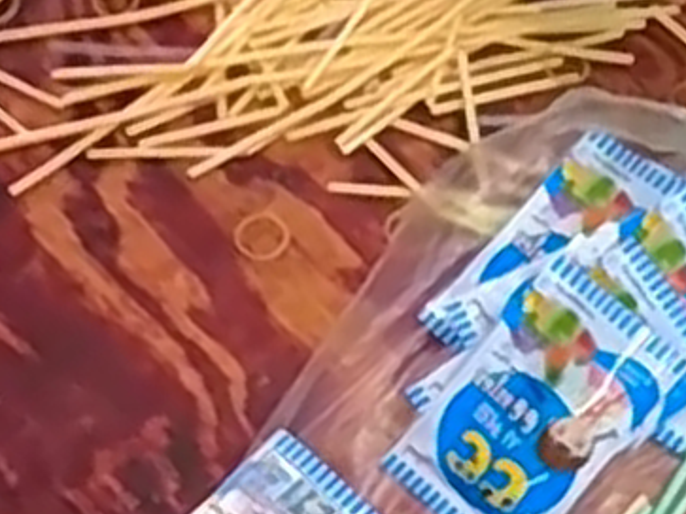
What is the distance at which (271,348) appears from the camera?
54.4 centimetres

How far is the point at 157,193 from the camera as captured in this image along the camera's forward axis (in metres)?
0.581

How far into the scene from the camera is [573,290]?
0.496m

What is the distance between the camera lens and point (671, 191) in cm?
51.8

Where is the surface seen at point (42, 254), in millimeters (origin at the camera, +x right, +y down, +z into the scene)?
(-122, -1, 570)

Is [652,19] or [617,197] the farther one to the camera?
[652,19]

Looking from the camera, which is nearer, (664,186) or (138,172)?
(664,186)

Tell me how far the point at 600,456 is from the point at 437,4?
0.213 meters

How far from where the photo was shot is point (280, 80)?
588 millimetres

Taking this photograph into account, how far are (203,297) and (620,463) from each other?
17.9cm

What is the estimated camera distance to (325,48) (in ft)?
1.929

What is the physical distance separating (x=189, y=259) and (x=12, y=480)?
0.367 ft

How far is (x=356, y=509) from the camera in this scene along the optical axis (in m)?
0.491

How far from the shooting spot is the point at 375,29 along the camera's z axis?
58.9 centimetres

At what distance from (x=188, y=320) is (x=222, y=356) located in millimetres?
22

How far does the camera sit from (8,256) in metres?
0.569

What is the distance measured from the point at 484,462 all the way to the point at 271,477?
7.8cm

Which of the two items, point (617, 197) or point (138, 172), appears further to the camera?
point (138, 172)

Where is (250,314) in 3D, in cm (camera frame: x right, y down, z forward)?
(-3.7, 2.3, 55.0)

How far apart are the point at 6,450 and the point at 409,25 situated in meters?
0.240

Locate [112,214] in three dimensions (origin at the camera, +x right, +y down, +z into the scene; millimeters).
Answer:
(-95, -17, 578)
